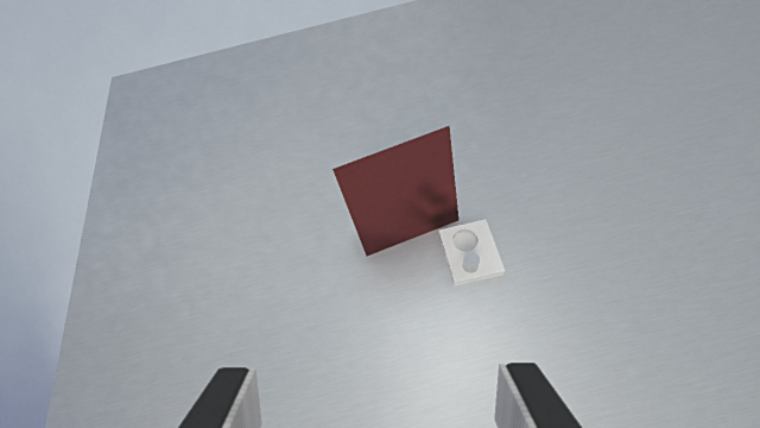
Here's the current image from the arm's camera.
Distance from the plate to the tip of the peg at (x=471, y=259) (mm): 20 mm
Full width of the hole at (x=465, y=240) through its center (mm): 33 mm
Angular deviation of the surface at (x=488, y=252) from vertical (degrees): 90 deg
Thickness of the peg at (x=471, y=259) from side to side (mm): 20 mm
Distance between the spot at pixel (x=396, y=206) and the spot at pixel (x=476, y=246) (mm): 121 mm
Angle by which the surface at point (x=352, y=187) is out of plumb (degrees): 15 deg
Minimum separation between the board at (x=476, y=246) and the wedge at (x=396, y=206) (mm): 10 mm
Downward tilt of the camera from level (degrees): 60 deg
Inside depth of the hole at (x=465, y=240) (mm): 10 mm
